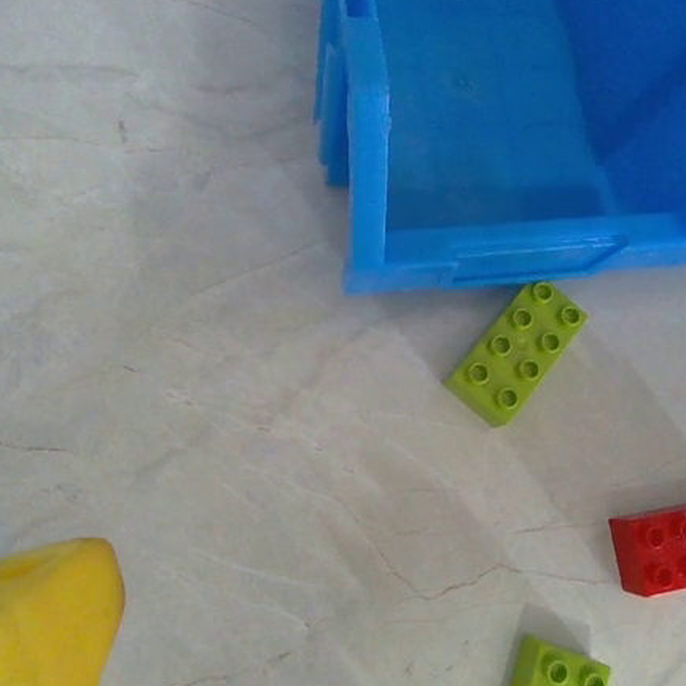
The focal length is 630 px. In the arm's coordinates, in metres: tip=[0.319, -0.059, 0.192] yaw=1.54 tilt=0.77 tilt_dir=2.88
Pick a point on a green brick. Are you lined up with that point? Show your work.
Green brick: at (518, 354)
Going straight down, the gripper lands at: (332, 541)
Offset right in the picture ≈ 0.075 m
Offset up in the picture ≈ 0.076 m
Picture right, in the arm's axes = (cos(yaw), sin(yaw)) = (cos(1.54), sin(1.54)) = (0.031, 1.000)
Picture up, in the arm's axes = (-sin(yaw), cos(yaw)) = (-1.000, 0.031)
Move = offset right × picture right + offset up × picture up = 0.075 × (0.031, 1.000) + 0.076 × (-1.000, 0.031) = (-0.074, 0.077) m
New position = tip + move = (0.319, -0.059) + (-0.074, 0.077) = (0.245, 0.018) m
Length of the move = √((-0.074)² + 0.077²) = 0.107 m
Lined up (within 0.02 m)? 0.107 ≥ 0.02, so no
